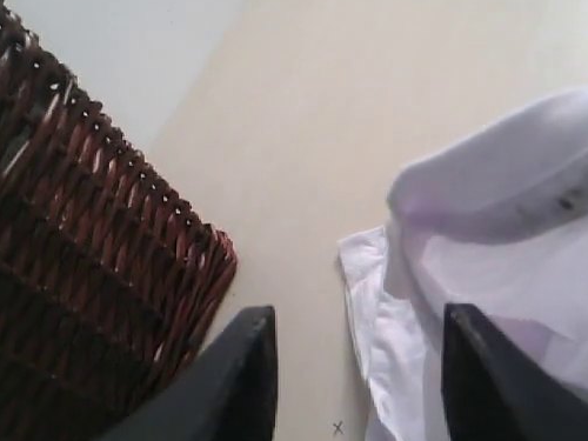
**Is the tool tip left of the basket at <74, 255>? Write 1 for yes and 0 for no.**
0

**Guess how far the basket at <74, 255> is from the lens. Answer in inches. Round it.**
15

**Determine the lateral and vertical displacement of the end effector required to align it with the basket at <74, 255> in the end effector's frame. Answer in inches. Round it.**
left by 7, down by 4

